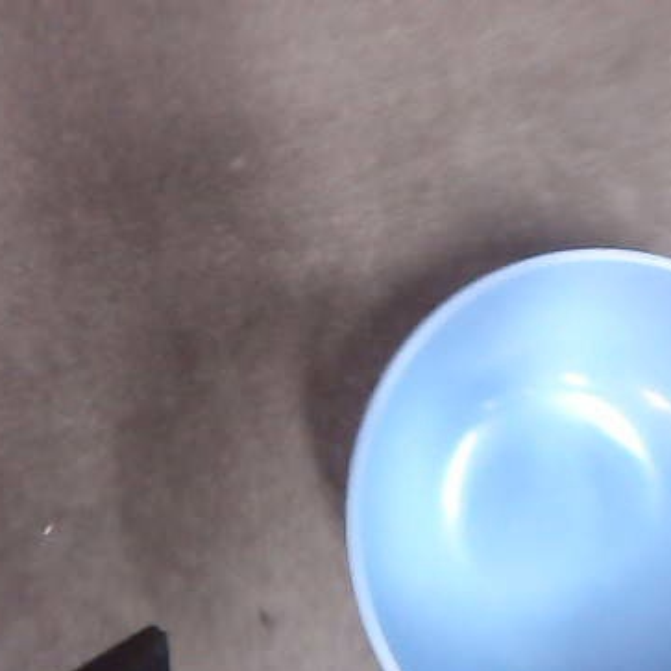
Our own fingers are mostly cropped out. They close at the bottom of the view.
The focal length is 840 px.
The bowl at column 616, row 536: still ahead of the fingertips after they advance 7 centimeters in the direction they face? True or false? True
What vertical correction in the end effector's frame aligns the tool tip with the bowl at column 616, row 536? Down 1.7 inches
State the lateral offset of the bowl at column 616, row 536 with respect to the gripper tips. Right 2.1 inches
